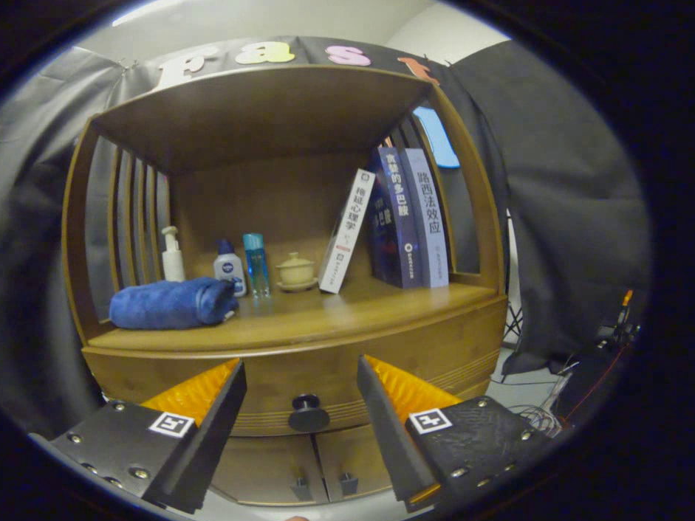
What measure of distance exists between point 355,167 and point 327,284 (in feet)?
1.253

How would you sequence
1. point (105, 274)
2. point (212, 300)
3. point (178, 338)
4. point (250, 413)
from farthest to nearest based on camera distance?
point (105, 274) > point (212, 300) > point (178, 338) > point (250, 413)

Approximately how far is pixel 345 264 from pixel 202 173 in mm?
442

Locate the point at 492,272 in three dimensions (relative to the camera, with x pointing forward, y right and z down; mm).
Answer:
(284, 198, 16)

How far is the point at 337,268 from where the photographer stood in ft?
1.325

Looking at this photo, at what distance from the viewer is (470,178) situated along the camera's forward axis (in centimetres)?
29.3

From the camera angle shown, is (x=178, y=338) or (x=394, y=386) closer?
(x=394, y=386)

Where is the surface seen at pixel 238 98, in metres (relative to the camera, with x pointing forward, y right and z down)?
(0.268, -0.153, -0.298)

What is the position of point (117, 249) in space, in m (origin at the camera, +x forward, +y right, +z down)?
(0.239, -0.339, -0.024)

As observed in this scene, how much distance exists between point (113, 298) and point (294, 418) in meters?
0.293

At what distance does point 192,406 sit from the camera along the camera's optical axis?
69mm

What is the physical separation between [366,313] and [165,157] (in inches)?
20.84

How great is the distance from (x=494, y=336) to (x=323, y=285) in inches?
11.16

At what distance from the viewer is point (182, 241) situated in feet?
1.559

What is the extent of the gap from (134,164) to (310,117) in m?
0.354

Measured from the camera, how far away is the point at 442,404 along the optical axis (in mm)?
84

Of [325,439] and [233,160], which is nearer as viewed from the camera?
[325,439]

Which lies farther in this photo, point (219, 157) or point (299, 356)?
point (219, 157)

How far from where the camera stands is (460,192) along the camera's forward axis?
2.550ft

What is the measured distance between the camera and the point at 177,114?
246mm

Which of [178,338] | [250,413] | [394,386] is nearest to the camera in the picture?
[394,386]

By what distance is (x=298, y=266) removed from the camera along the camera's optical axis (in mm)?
446

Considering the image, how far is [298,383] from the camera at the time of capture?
198 mm
